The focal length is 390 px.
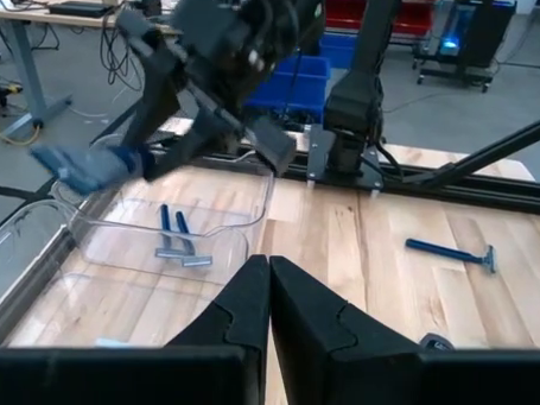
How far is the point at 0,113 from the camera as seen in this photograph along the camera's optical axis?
2.507 metres

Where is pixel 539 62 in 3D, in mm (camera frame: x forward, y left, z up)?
(4487, -2936, 1534)

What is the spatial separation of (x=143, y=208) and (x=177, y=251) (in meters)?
0.121

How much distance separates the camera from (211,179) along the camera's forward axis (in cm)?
65.8

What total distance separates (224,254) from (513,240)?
17.00 inches

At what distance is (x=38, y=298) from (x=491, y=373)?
1.625 feet

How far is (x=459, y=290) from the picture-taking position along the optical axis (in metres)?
0.510

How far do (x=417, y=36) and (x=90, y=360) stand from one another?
461.7cm

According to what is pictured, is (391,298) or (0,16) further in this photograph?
(0,16)

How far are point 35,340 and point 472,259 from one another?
0.558m

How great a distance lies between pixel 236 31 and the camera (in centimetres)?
24.0

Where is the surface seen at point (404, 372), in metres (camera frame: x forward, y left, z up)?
(0.040, -0.014, -0.017)

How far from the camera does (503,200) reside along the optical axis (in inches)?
26.13

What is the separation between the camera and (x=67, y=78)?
10.154 feet

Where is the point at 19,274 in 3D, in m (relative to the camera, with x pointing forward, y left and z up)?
(0.401, 0.279, -0.081)

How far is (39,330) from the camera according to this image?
391 mm

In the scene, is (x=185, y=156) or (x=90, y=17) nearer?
(x=185, y=156)

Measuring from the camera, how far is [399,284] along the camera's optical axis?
50.7cm

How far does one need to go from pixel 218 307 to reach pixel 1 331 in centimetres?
42.2

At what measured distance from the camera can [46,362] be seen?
33 millimetres

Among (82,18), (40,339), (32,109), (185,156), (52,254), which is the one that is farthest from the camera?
(32,109)

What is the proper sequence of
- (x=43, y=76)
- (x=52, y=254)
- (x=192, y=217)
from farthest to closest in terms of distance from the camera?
1. (x=43, y=76)
2. (x=192, y=217)
3. (x=52, y=254)

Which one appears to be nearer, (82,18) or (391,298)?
(391,298)
